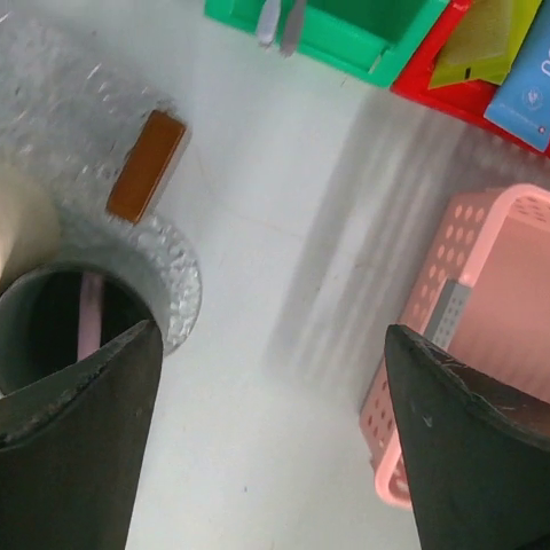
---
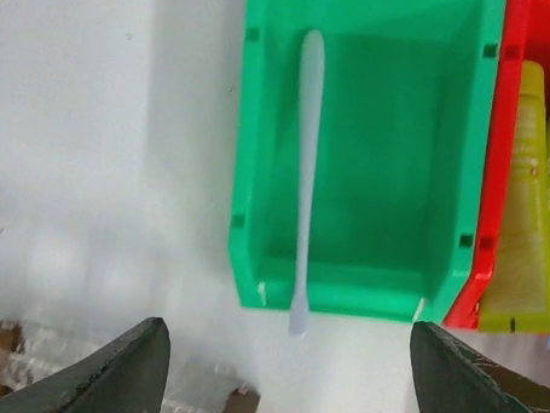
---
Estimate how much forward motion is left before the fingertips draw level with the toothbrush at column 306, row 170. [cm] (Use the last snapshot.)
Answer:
15.3 cm
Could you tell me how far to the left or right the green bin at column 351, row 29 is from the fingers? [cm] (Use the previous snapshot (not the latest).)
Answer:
right 4.4 cm
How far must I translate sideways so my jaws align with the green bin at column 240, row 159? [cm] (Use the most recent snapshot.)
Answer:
left 2.4 cm
